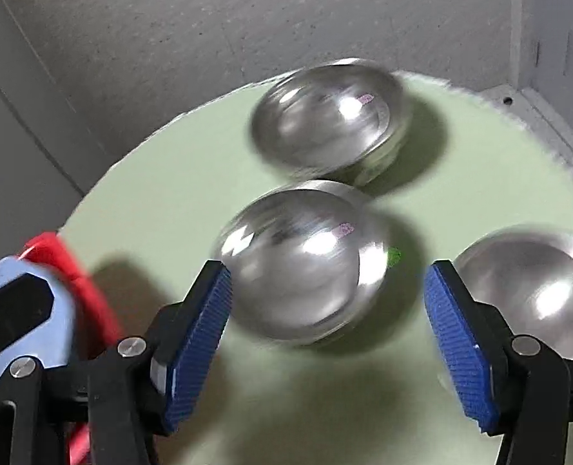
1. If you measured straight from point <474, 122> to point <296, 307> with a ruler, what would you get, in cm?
approx 24.3 cm
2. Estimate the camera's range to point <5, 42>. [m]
Estimated at 1.018 m.
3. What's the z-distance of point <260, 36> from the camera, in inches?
About 50.5 in.
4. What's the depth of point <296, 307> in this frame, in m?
About 0.265 m.
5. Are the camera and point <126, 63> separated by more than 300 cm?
no
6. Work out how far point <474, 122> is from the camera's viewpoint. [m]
Point <474, 122> sits about 0.340 m away.
